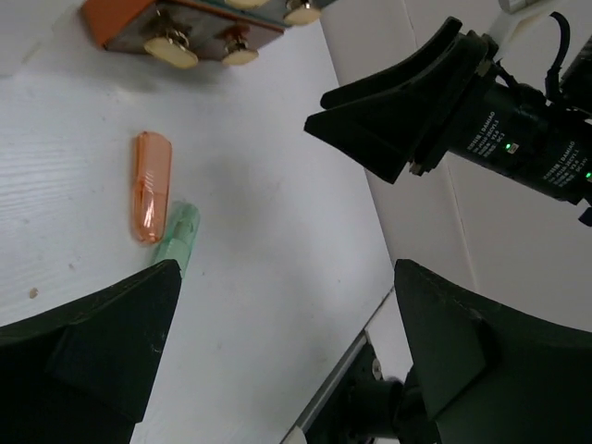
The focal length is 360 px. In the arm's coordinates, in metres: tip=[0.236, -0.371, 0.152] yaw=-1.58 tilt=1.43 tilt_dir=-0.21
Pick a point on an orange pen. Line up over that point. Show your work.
Orange pen: pixel (153, 148)
Going straight down, the gripper lands at: (97, 309)
Error right in the picture ≈ 0.006 m
Error up in the picture ≈ 0.119 m
Picture right, in the arm's axes = (cos(yaw), sin(yaw)) = (cos(-1.58), sin(-1.58)) = (-0.009, -1.000)
Picture up, in the arm's axes = (-sin(yaw), cos(yaw)) = (1.000, -0.009)
Move = error right × picture right + error up × picture up = 0.006 × (-0.009, -1.000) + 0.119 × (1.000, -0.009) = (0.119, -0.007) m
Target = tip + move = (0.236, -0.371) + (0.119, -0.007) = (0.355, -0.378) m
Distance to move = √(0.119² + (-0.007)²) = 0.119 m
Lined up already (within 0.02 m)? 0.119 ≥ 0.02, so no
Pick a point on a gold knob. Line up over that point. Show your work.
Gold knob: pixel (169, 46)
Going straight down, the gripper lands at: (97, 309)
Error right in the picture ≈ -0.014 m, ignoring height (the point only appears right of the landing spot because of the viewpoint)
Error up in the picture ≈ 0.188 m
Picture right, in the arm's axes = (cos(yaw), sin(yaw)) = (cos(-1.58), sin(-1.58)) = (-0.009, -1.000)
Picture up, in the arm's axes = (-sin(yaw), cos(yaw)) = (1.000, -0.009)
Move = error right × picture right + error up × picture up = -0.014 × (-0.009, -1.000) + 0.188 × (1.000, -0.009) = (0.188, 0.012) m
Target = tip + move = (0.236, -0.371) + (0.188, 0.012) = (0.424, -0.359) m
Distance to move = √(0.188² + 0.012²) = 0.188 m
Lined up already (within 0.02 m)? 0.188 ≥ 0.02, so no
